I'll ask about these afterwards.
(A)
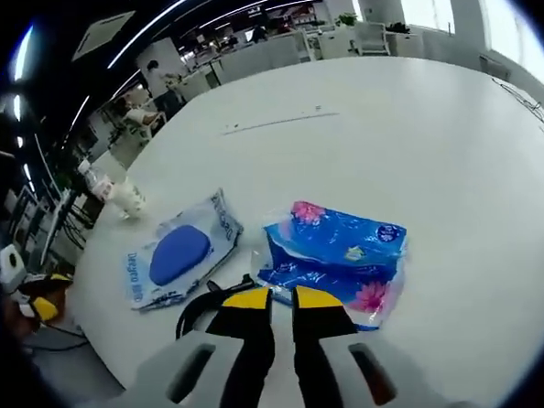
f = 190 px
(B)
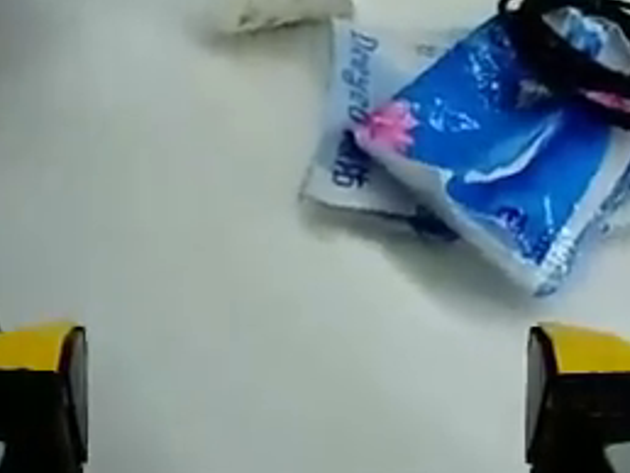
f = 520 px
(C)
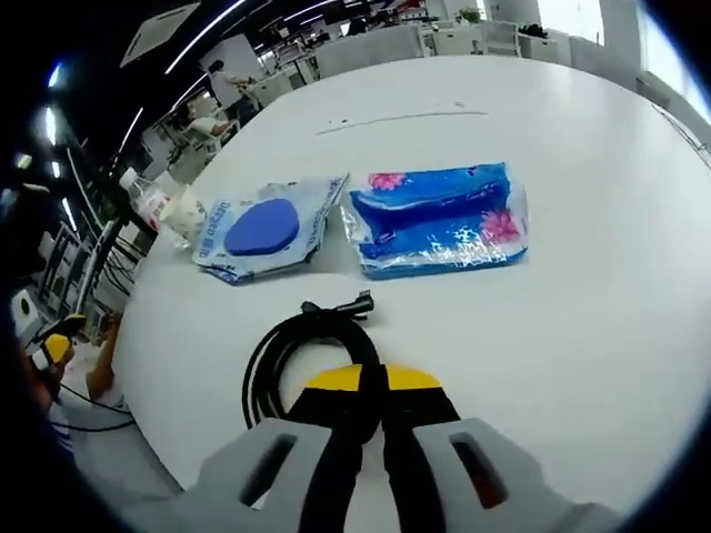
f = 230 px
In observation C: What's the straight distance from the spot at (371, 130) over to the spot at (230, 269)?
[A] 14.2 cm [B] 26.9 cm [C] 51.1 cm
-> [B] 26.9 cm
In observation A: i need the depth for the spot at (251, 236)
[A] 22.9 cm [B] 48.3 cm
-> [A] 22.9 cm
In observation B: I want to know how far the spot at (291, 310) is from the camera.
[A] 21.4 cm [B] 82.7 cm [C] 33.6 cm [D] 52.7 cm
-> [A] 21.4 cm
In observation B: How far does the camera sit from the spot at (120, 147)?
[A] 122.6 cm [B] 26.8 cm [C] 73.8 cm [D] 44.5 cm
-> [B] 26.8 cm
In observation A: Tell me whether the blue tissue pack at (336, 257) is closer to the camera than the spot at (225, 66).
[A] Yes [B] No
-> [A] Yes
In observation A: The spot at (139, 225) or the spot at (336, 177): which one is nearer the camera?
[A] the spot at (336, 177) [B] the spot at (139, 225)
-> [A] the spot at (336, 177)
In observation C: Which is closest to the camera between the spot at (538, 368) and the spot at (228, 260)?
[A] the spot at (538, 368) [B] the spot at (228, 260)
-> [A] the spot at (538, 368)
